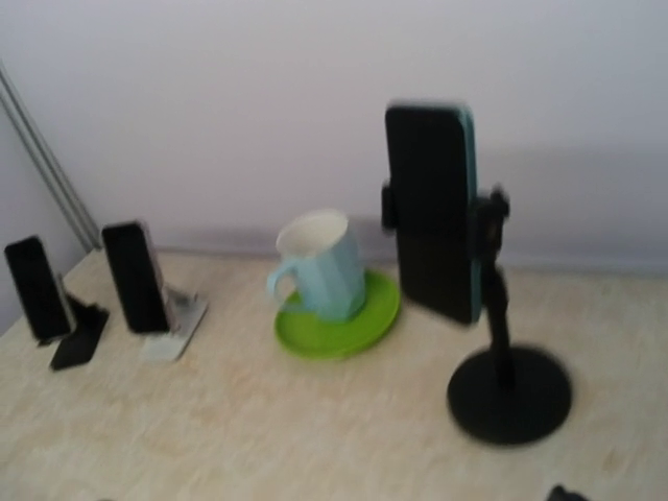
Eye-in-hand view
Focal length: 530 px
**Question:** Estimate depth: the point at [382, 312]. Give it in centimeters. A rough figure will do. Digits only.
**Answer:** 60

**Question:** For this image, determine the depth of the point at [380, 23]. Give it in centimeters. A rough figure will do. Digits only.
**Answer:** 52

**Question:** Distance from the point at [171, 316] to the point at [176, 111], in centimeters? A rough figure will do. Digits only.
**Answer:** 29

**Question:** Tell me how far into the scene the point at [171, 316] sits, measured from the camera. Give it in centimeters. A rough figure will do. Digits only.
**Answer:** 64

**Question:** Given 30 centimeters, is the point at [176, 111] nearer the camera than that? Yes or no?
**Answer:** No.

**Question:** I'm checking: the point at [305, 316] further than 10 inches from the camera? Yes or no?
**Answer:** Yes.

